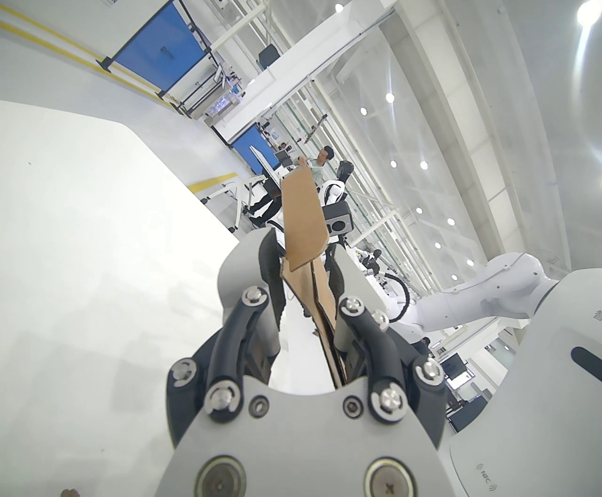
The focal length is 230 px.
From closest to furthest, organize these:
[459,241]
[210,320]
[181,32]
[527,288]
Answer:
[210,320] < [527,288] < [181,32] < [459,241]

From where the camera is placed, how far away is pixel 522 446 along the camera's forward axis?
279 millimetres

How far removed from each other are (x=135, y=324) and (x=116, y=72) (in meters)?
3.655

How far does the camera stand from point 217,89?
154.41 inches

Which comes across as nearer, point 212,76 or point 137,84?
point 137,84

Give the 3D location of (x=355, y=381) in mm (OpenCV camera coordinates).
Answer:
(14, 39, 65)

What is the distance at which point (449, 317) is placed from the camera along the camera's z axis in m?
0.497

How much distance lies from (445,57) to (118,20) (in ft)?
12.568

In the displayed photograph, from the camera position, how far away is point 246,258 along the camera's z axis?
0.102 metres

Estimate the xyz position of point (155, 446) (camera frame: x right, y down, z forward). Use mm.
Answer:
(-126, 165, 174)

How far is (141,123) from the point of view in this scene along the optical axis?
2.248m

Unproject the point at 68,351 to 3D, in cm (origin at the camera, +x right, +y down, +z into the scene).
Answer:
(-19.1, 8.3, 16.6)

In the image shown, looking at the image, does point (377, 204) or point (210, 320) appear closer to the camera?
point (210, 320)

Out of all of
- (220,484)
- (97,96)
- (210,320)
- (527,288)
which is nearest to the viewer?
(220,484)

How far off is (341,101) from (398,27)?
2.088 m

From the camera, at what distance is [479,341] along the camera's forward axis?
4.596 metres

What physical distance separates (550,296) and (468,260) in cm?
618.4

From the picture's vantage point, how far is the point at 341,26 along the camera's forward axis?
330.4 centimetres

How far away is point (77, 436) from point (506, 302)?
64.1cm

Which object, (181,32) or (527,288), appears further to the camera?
(181,32)

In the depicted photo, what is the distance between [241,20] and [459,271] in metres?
7.288

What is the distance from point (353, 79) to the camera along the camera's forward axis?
14.865 feet

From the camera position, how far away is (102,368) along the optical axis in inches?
7.07
